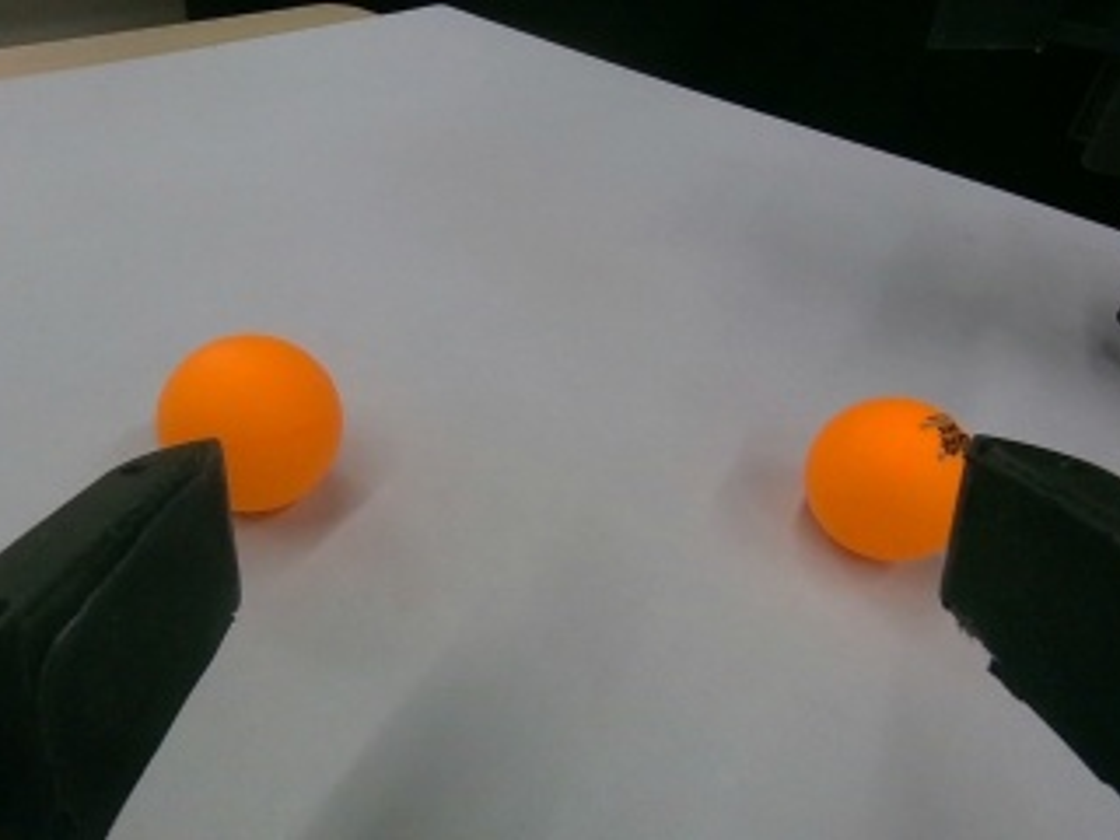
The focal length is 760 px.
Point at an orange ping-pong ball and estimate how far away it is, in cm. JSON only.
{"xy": [883, 463], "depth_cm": 17.3}
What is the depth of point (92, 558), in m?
0.06
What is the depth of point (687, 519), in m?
0.20
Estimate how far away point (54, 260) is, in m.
0.24
